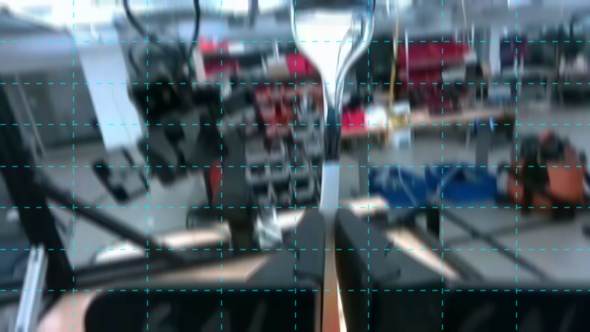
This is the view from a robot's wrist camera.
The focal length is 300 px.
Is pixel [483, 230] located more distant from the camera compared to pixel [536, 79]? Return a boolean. False
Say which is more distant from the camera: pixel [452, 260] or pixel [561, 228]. Pixel [561, 228]
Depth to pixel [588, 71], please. About 4.09 meters
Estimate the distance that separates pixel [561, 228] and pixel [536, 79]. About 3.29 meters
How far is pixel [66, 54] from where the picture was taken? About 4.32 meters
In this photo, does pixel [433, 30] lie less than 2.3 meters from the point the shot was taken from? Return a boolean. False
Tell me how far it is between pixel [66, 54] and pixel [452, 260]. About 5.59 meters
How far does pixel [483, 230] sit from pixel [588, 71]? About 3.80 meters
